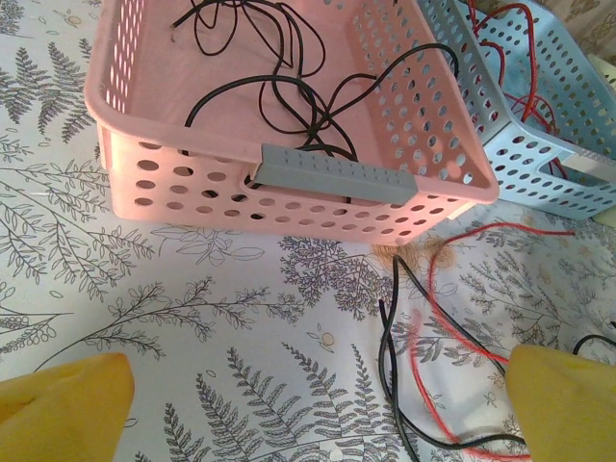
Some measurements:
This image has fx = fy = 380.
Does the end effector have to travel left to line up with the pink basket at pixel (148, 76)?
Yes.
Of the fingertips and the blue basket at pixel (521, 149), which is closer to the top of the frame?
The blue basket at pixel (521, 149) is nearer the top of the frame than the fingertips.
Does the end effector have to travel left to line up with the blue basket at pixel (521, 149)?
No.
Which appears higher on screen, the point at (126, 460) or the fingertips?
The fingertips are higher in the picture.
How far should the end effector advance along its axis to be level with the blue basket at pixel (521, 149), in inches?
Estimated 8.7 inches.
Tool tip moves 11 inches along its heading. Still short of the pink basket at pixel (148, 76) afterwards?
No.
